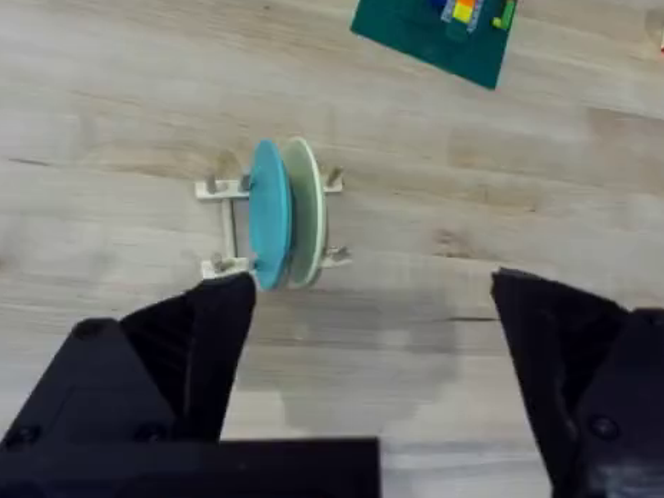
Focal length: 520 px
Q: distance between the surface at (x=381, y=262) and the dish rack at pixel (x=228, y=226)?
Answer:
I'd say 141 mm.
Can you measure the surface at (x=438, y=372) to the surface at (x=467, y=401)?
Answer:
Approximately 38 mm.
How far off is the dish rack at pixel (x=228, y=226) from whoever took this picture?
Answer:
454 mm or so.
